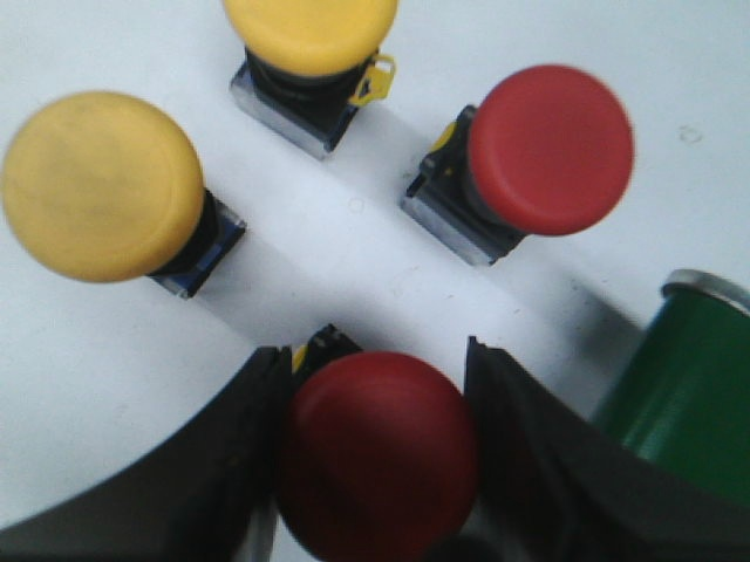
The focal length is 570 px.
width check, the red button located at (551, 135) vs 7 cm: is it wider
No
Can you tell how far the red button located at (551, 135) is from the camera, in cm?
Roughly 12.8 cm
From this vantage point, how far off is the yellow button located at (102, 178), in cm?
Roughly 11.4 cm
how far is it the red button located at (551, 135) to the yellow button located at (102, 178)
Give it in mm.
Roughly 95 mm
